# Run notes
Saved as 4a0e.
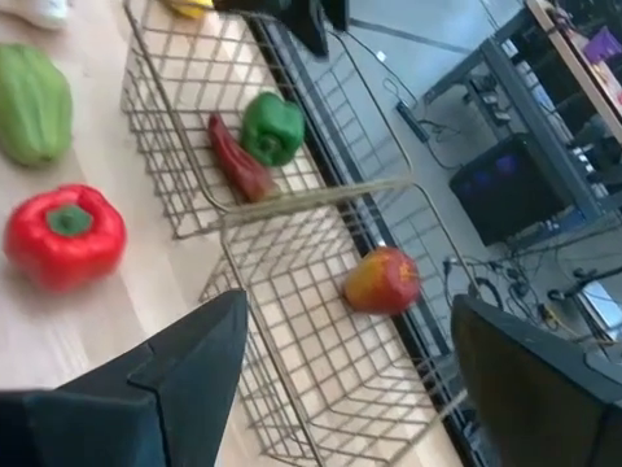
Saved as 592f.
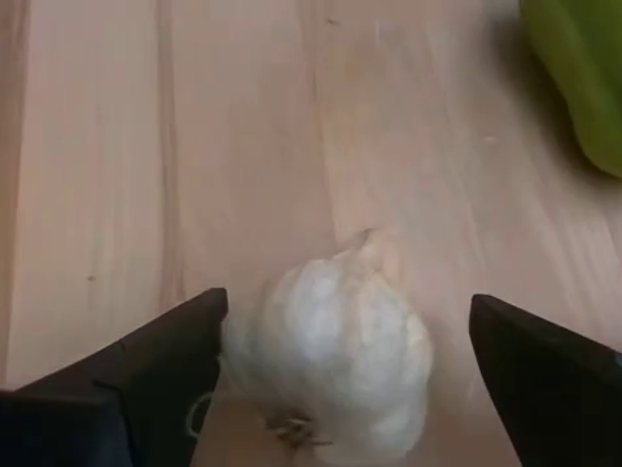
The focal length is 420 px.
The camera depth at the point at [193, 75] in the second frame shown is 14 centimeters.
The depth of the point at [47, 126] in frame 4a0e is 36 centimeters.
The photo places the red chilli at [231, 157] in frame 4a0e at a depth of 47 centimeters.
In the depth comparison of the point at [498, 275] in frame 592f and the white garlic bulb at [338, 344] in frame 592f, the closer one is the white garlic bulb at [338, 344] in frame 592f.
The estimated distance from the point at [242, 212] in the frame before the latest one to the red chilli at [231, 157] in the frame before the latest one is 16 centimeters.
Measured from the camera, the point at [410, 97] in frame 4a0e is 273 centimeters away.
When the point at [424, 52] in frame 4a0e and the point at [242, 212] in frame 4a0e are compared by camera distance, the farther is the point at [424, 52] in frame 4a0e.
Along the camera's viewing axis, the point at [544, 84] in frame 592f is 15 centimeters out.
